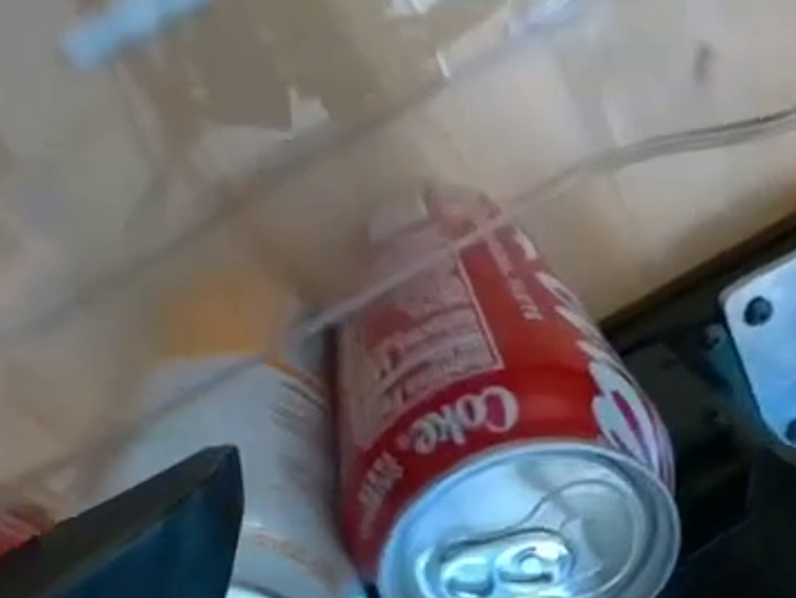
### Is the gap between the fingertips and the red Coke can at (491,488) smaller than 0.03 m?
Yes

